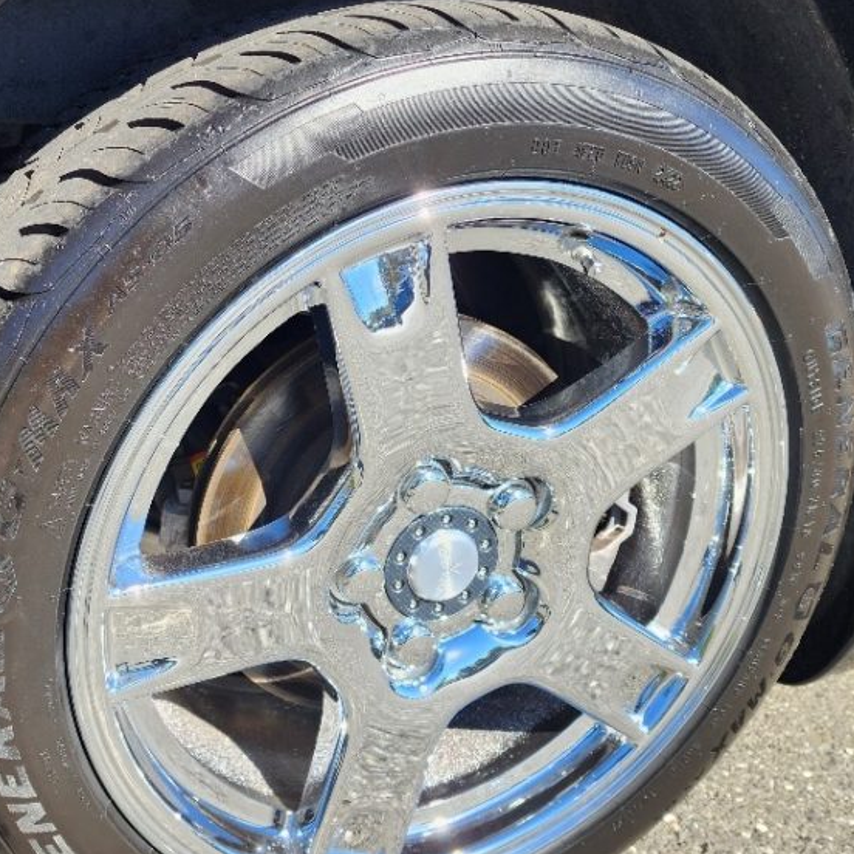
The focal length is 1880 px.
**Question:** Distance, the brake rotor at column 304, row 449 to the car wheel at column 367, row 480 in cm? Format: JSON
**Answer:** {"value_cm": 13.8}

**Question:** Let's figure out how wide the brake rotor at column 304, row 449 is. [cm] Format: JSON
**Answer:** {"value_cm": 24.6}

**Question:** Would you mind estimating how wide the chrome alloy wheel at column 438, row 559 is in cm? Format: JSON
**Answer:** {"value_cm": 50.8}

